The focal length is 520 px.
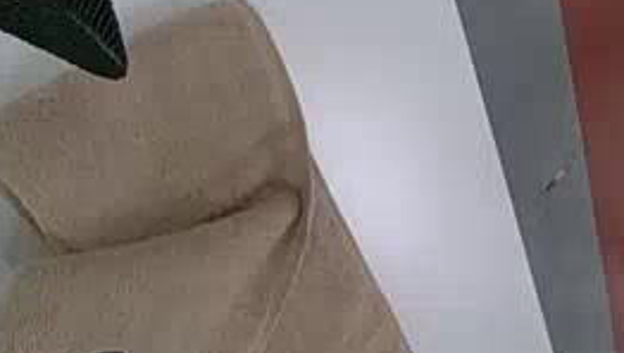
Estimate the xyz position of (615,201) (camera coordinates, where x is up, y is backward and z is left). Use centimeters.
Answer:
(-12.2, -247.3, -150.4)

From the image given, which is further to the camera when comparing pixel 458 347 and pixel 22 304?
pixel 458 347

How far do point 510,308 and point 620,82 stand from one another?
224.9 centimetres

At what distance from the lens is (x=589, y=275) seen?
2398 millimetres

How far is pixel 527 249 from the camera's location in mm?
2041

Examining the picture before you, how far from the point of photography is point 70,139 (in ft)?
0.894

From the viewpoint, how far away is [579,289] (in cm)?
236.2

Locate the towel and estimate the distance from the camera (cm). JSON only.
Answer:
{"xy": [151, 146], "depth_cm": 29.4}

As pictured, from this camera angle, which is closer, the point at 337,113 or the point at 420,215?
the point at 337,113

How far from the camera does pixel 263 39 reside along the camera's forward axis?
30.7cm

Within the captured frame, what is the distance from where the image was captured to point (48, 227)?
0.268 meters

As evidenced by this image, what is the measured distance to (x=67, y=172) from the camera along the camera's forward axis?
0.272 m

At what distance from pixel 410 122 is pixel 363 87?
6.1cm

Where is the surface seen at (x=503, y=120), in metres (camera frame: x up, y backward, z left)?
(0.201, -1.844, -0.692)

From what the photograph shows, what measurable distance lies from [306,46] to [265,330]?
0.200m

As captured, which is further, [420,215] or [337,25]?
[420,215]

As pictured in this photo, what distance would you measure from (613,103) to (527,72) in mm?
727

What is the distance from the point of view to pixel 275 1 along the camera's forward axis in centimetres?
35.4
